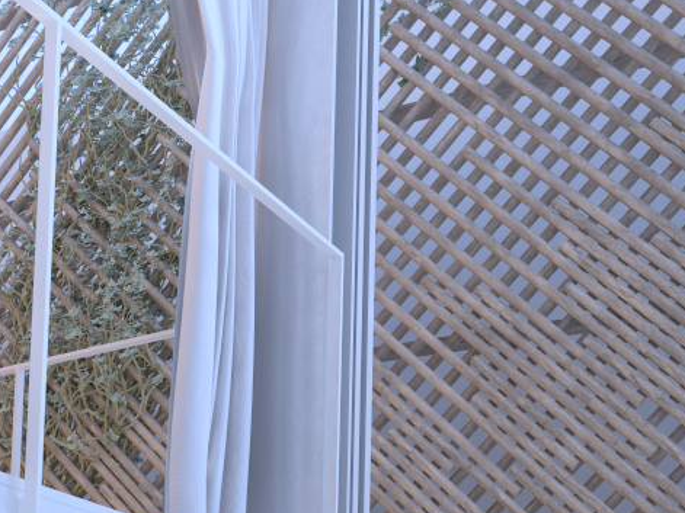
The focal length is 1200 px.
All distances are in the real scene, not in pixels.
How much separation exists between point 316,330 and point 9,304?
2.81 m

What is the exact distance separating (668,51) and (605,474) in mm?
1284

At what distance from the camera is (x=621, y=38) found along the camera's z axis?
3.98 meters

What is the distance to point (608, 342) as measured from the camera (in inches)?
142

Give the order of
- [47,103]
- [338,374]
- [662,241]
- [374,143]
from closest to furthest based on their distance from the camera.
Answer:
[47,103] < [338,374] < [374,143] < [662,241]

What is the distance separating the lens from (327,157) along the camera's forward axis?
6.60 ft

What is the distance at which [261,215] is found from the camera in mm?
2034

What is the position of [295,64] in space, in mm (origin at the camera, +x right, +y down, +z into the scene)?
(-81, -281, 2109)

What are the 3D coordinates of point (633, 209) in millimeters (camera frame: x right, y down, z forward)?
(810, -97, 3765)

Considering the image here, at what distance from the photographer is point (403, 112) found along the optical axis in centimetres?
429

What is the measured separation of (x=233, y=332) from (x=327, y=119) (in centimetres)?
38

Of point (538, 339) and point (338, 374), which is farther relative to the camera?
point (538, 339)

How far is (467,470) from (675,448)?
0.57 metres

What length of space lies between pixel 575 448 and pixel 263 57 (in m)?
1.81

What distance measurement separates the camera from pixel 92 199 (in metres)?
4.51

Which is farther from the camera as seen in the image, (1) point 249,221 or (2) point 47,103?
(1) point 249,221

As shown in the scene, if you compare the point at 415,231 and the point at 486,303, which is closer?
the point at 486,303

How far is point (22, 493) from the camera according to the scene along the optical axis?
120cm

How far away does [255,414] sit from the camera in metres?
1.90

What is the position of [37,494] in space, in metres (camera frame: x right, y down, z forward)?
(-0.30, 0.22, 1.18)

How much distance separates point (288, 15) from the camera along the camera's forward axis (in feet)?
7.06

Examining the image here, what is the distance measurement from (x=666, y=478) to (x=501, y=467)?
1.56 feet

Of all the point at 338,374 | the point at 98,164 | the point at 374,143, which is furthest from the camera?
the point at 98,164
